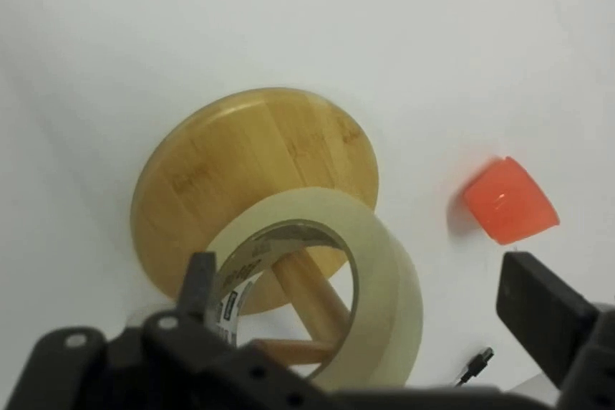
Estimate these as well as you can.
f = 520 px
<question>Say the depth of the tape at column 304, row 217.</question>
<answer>About 233 millimeters.</answer>
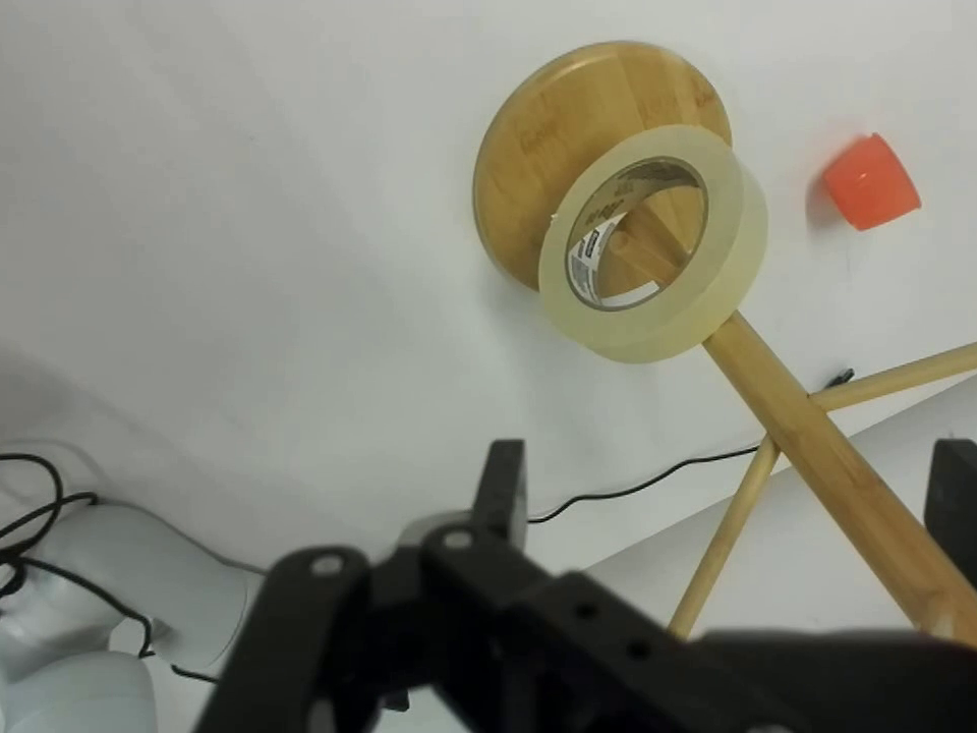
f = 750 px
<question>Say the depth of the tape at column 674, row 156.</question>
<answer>About 345 millimeters.</answer>
